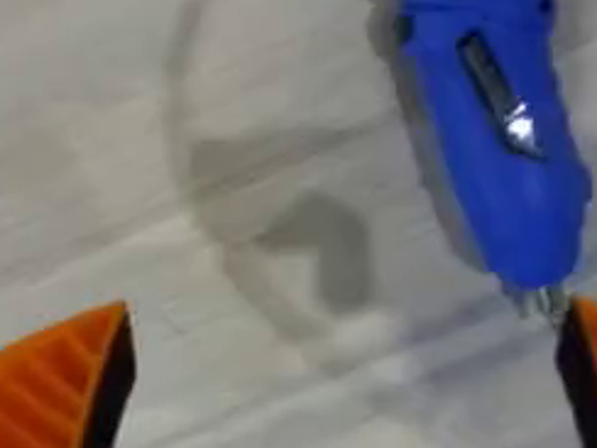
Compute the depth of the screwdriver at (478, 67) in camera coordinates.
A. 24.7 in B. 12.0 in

B.

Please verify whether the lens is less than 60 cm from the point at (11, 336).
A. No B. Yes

B.

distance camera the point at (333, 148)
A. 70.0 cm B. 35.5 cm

B.

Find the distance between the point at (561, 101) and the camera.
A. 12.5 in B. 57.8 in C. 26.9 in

A.

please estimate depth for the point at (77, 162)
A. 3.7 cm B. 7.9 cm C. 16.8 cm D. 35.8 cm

D.

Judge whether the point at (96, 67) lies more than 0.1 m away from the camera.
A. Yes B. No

A.

